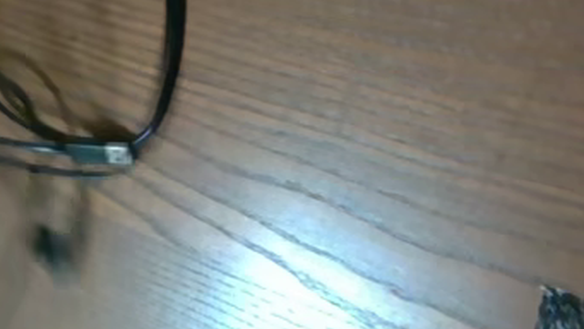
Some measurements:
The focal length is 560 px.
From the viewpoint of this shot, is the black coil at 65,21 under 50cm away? Yes.
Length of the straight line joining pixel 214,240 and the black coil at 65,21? Approximately 14.7cm.
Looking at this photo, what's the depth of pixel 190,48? Approximately 27.5cm.
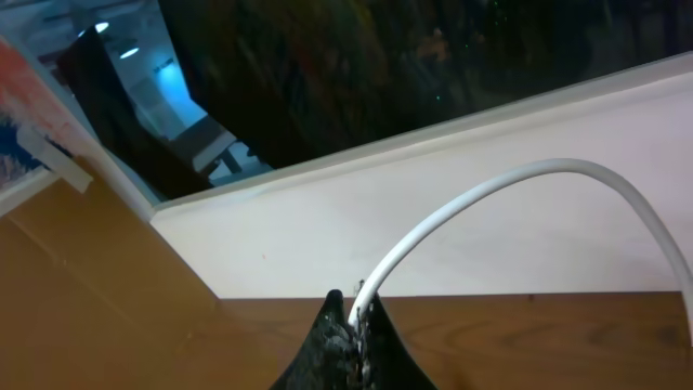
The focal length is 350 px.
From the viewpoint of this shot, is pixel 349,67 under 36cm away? No.
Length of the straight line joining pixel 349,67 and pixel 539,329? Approximately 58.6cm.
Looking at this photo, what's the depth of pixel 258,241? Approximately 91.1cm.
